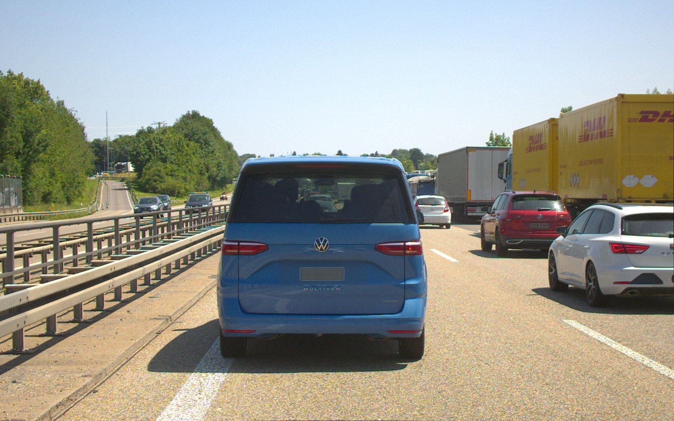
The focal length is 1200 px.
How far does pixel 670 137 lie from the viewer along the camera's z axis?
1186 inches

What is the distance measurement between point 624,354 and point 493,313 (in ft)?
12.8

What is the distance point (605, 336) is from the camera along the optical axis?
13.1 meters

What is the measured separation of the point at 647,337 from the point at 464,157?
53.8 metres

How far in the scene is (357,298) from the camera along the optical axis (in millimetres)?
10296

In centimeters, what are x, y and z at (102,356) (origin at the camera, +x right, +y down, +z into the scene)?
(-208, 134, 1074)

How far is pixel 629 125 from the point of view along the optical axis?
30.1 metres

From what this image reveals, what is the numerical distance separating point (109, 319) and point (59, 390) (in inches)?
201

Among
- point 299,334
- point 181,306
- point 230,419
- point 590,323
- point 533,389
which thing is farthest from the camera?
point 181,306

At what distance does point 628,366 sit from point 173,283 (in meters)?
9.64

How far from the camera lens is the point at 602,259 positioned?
16.4m

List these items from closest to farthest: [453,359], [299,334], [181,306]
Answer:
[299,334]
[453,359]
[181,306]

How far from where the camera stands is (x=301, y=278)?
33.8 feet

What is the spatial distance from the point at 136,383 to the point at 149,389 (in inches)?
14.3

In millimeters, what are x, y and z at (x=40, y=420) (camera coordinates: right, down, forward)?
(-1864, 1353, 7629)

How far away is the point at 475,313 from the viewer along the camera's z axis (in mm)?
15464

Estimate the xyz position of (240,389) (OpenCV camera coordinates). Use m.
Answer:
(-0.74, 1.44, 9.47)

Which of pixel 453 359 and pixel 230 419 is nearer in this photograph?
pixel 230 419

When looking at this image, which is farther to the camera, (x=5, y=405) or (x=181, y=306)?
(x=181, y=306)

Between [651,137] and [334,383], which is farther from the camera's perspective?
[651,137]

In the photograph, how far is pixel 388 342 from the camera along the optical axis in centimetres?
1065

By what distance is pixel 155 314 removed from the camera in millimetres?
14552

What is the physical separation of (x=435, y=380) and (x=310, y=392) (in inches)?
47.4
